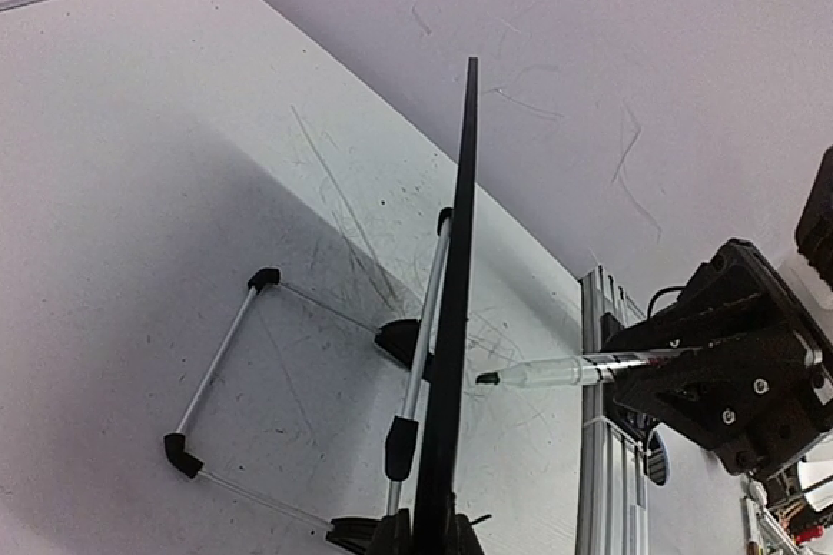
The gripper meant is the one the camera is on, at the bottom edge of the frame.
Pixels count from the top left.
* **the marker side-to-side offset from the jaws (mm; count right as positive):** +53
